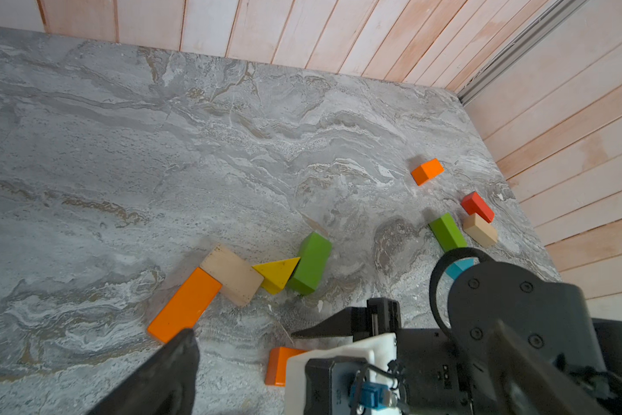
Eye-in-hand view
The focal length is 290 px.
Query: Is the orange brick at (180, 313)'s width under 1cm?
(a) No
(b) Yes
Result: a
